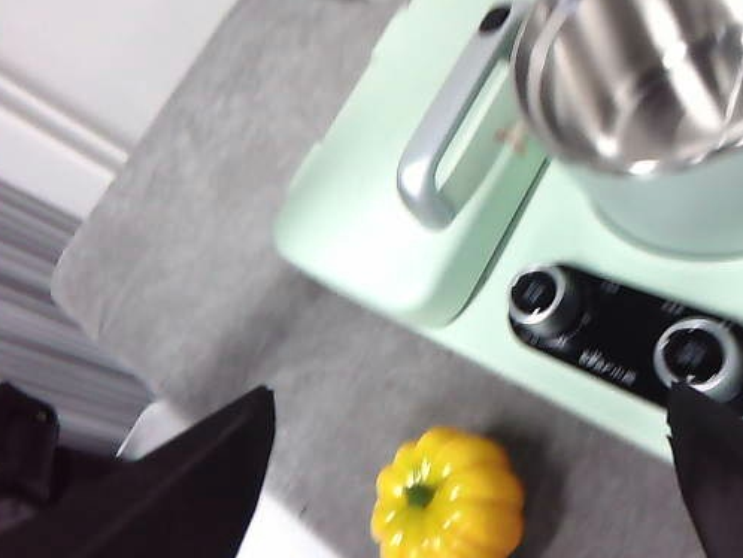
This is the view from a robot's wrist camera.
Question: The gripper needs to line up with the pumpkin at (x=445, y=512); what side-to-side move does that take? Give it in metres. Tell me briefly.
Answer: Maybe 0.012 m left.

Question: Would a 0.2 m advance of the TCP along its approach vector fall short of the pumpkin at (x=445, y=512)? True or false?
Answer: false

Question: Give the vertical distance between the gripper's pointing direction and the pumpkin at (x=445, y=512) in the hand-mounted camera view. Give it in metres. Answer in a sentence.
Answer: Moving 0.174 m down aligns it.

